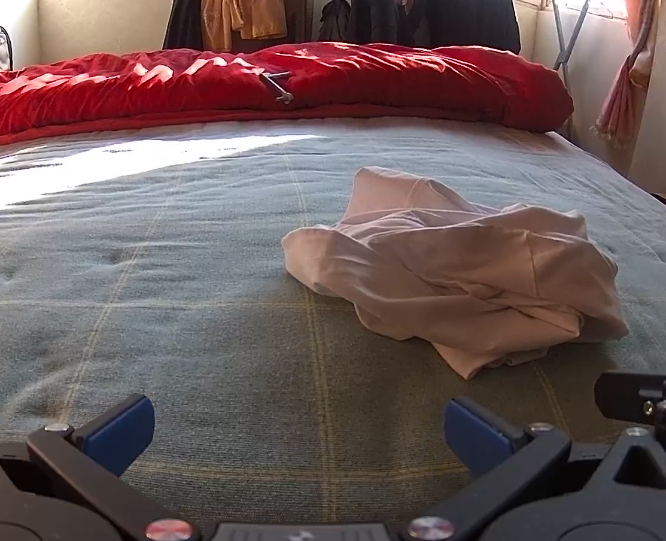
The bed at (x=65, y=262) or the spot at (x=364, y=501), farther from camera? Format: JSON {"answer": "bed at (x=65, y=262)"}
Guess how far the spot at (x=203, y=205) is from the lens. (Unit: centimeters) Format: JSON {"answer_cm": 49.2}
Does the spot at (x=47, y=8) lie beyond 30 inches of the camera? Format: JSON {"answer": true}
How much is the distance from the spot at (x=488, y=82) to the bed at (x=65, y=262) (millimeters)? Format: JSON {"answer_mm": 976}
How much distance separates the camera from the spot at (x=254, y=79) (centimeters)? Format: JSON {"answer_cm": 90.5}
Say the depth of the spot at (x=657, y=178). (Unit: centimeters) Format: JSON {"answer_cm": 162.5}
